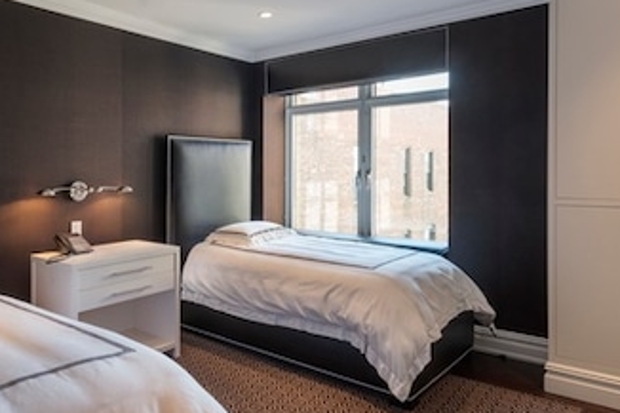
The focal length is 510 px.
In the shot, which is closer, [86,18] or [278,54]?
[86,18]

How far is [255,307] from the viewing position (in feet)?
11.5

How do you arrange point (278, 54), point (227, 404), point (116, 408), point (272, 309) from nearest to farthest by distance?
point (116, 408)
point (227, 404)
point (272, 309)
point (278, 54)

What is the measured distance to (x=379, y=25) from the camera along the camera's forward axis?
168 inches

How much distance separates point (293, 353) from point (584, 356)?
1682 millimetres

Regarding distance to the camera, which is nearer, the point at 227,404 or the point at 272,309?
the point at 227,404

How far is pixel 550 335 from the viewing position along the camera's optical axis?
3.34 meters

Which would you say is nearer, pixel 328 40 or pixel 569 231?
pixel 569 231

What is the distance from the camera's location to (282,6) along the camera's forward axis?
365cm

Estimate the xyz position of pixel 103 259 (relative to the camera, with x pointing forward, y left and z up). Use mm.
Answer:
(2984, 1278, -325)

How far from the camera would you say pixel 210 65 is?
4457mm

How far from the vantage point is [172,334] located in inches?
138

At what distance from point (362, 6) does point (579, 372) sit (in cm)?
272

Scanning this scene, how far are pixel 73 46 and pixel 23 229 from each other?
50.8 inches

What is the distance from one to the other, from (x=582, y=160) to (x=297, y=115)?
2702 mm

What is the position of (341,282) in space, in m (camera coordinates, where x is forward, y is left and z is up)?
(3.17, -0.16, -0.45)

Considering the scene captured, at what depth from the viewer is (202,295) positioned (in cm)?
379

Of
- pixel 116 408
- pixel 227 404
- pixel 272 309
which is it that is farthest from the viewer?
pixel 272 309

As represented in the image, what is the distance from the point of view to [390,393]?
299 centimetres

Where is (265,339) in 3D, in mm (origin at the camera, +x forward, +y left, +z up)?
(3510, 330, -903)

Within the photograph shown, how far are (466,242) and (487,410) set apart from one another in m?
1.37

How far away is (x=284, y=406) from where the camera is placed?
2876 millimetres

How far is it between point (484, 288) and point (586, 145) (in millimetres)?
1319
